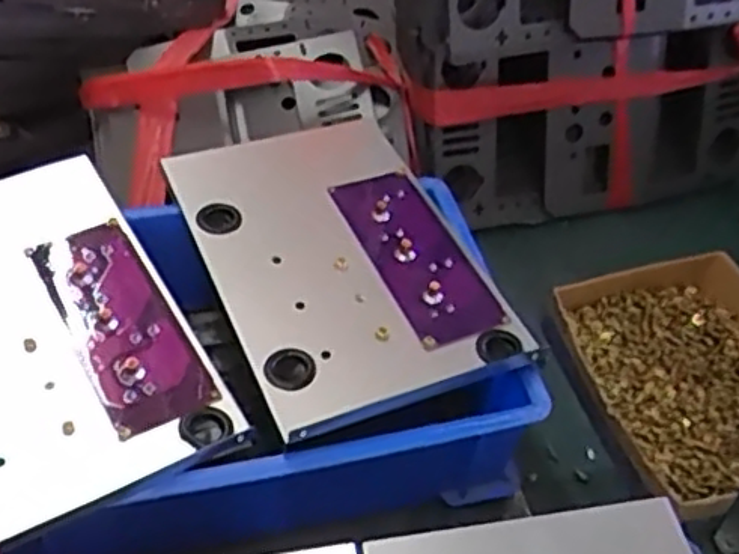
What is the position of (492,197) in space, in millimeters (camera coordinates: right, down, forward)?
(93, -60, 657)

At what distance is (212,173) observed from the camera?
54.8 cm

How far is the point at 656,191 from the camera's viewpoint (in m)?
0.667

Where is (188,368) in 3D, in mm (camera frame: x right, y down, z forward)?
(-93, 47, 449)

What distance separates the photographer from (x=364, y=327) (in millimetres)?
469

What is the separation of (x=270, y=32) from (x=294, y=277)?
0.989 feet

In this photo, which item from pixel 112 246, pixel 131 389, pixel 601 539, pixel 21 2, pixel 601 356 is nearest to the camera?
pixel 601 539

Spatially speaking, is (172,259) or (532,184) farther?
(532,184)

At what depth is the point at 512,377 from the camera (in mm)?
454

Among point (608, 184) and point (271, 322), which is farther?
point (608, 184)

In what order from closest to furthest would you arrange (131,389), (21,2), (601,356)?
(131,389) → (601,356) → (21,2)

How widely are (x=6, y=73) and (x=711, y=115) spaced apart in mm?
530

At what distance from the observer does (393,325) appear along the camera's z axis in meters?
0.468

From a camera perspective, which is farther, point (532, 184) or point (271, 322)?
point (532, 184)

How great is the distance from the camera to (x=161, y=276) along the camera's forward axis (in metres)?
0.493

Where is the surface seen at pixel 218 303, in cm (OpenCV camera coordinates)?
(-8.2, 1.4, 47.9)

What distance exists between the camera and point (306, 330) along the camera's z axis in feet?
1.518

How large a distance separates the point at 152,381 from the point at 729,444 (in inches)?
12.93

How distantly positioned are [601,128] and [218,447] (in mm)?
376

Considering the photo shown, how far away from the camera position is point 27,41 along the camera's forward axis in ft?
2.151

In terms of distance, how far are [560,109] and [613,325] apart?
0.158 meters

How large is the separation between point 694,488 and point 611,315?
0.134 meters

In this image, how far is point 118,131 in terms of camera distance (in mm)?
639
